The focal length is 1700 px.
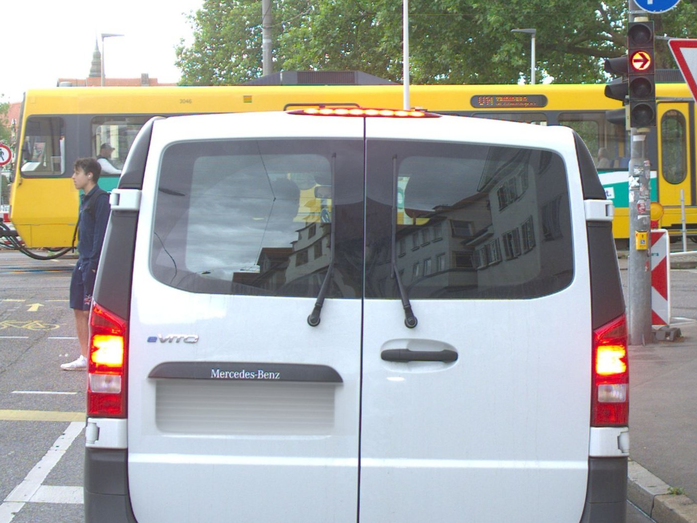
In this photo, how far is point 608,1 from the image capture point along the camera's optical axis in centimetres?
4260

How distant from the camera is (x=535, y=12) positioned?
41744 millimetres

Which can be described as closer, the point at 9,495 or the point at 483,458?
the point at 483,458

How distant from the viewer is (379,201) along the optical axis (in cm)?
548

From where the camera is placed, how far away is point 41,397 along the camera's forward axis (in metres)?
13.1

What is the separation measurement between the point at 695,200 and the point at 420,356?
2835 cm

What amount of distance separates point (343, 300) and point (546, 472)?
0.86m

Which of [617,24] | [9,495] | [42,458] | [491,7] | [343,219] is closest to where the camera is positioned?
[343,219]

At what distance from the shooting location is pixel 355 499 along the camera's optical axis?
547 cm

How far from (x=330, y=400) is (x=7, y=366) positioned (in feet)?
33.7

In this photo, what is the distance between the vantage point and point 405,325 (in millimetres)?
5453

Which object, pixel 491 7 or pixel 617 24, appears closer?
pixel 491 7

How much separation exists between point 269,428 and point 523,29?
3695cm

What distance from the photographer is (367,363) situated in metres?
5.45

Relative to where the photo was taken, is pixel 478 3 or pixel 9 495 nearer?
pixel 9 495

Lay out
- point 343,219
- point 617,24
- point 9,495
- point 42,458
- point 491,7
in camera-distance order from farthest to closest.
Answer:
point 617,24
point 491,7
point 42,458
point 9,495
point 343,219

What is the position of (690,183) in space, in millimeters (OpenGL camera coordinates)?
(6623, 1499, -33007)

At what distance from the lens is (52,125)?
1344 inches

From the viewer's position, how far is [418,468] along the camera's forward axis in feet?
17.9

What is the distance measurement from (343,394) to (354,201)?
0.61 metres

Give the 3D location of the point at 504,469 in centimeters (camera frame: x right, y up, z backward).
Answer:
(50, -66, -549)

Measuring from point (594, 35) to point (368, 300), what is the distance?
44746 mm

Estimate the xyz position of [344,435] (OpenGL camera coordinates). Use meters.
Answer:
(-0.01, -0.55, -5.41)
